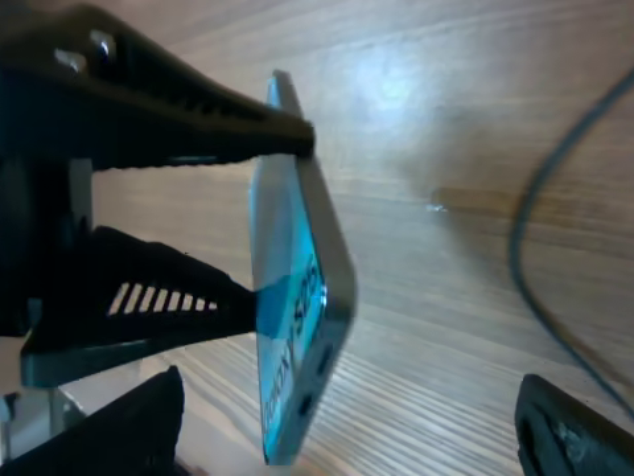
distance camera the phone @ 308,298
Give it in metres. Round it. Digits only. 0.09
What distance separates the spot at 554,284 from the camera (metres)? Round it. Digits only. 0.22
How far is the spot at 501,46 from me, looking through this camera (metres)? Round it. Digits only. 0.23
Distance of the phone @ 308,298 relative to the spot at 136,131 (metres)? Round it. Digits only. 0.05
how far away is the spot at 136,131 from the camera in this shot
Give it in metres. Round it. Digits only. 0.10
